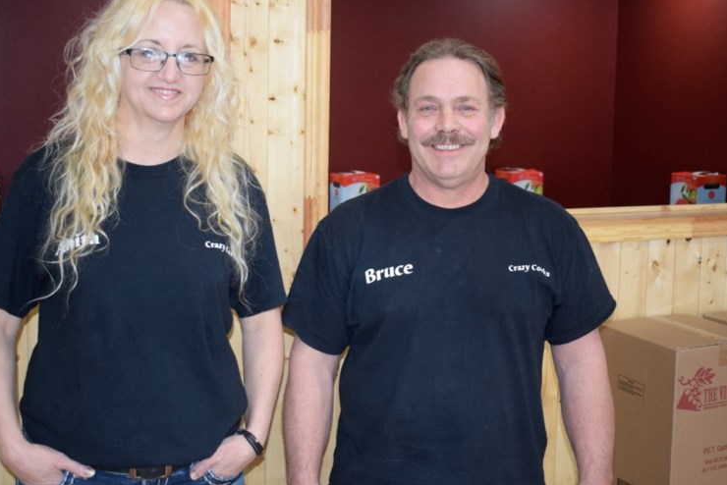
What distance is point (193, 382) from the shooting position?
1423mm

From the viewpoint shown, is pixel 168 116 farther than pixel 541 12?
No

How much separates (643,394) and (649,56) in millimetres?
2998

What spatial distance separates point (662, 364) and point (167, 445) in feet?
4.97

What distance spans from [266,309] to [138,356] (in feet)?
0.91

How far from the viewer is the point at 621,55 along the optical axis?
523 cm

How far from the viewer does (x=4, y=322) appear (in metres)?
1.41

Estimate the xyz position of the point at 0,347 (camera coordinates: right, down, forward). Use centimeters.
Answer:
(-57, 16, 141)

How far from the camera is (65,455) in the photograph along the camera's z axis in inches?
54.4

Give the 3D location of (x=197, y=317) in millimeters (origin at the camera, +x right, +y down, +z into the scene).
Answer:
(-258, 117, 1417)

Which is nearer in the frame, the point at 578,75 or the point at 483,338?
the point at 483,338

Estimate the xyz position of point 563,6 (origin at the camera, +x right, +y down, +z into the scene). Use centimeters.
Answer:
(112, -132, 512)

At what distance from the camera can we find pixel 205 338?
56.4 inches

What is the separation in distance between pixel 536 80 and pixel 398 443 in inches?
151

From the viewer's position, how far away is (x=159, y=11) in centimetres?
141

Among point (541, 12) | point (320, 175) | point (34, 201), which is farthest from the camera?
point (541, 12)

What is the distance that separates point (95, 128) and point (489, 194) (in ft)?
2.32

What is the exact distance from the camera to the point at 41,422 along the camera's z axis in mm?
1405

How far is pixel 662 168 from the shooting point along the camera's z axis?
4913mm

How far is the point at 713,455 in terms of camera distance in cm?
249

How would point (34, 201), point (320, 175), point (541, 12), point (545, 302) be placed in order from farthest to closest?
point (541, 12)
point (320, 175)
point (545, 302)
point (34, 201)

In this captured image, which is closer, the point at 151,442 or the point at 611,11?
the point at 151,442

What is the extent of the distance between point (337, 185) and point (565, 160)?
213cm
